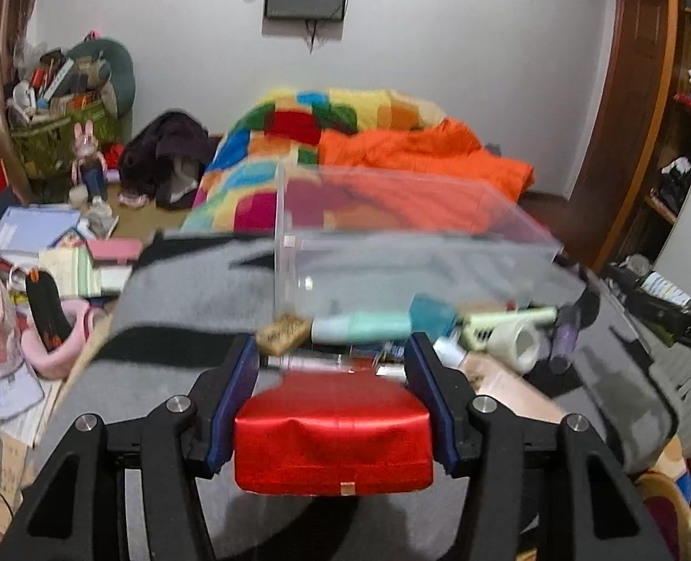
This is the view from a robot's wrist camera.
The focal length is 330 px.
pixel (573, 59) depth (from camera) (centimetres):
147.0
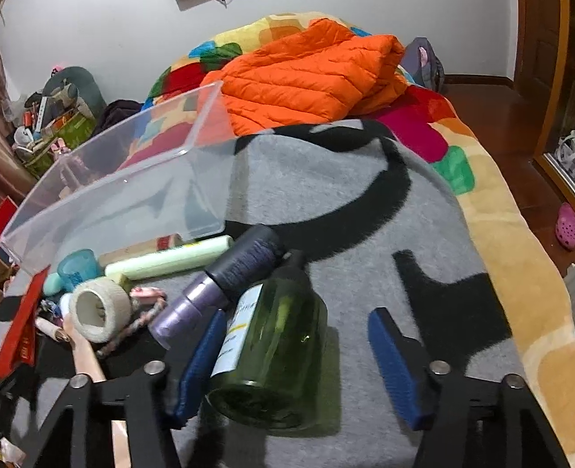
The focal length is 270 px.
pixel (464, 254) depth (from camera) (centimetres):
13.9
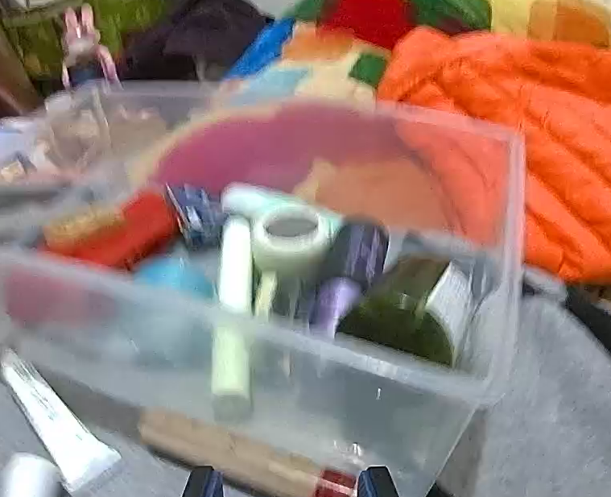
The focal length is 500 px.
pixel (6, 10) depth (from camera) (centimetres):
156.0
